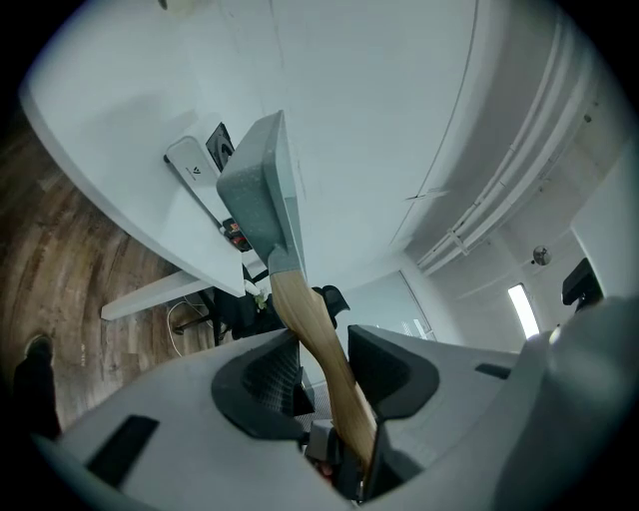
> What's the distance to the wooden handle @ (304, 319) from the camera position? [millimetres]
97 mm
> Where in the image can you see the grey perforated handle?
Not in this picture
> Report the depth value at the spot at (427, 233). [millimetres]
2219 mm
